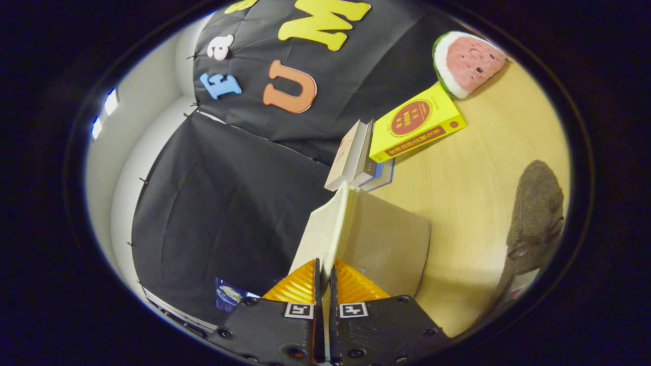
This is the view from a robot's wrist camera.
Estimate depth: the point at x=303, y=166. Measure in meters. Digits only.
1.043

How far from the camera would you say the point at x=276, y=69 is in meters? Digits only.
0.577

How far is the point at x=303, y=166 from the point at x=276, y=69 in meters? Digits only.
0.713

In terms of distance from the camera, by what margin does the point at x=236, y=101 exceed the point at x=287, y=92 in meters? Digits only.
0.145

Please tell me the depth of the point at x=274, y=86 as seen from the camera. Measure in meters. Digits only.
0.685

Range to the point at x=236, y=146 in meters? Digits only.
1.020

